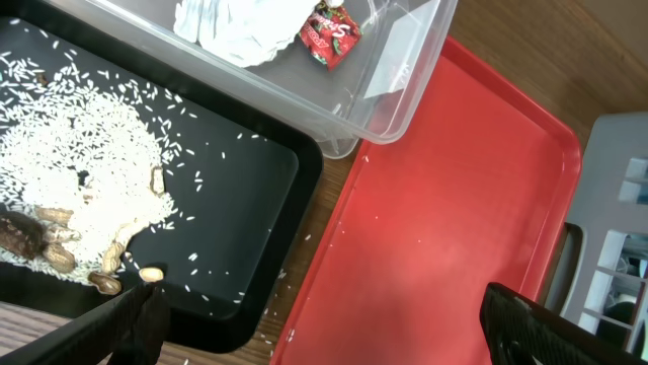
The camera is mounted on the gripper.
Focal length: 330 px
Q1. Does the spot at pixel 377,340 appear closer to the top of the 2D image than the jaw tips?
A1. No

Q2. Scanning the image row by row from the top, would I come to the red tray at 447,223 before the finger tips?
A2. Yes

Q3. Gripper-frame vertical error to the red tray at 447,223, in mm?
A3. Down: 131 mm

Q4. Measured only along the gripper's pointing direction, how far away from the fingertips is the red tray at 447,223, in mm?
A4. Approximately 242 mm

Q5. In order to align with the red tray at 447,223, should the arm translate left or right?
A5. Right

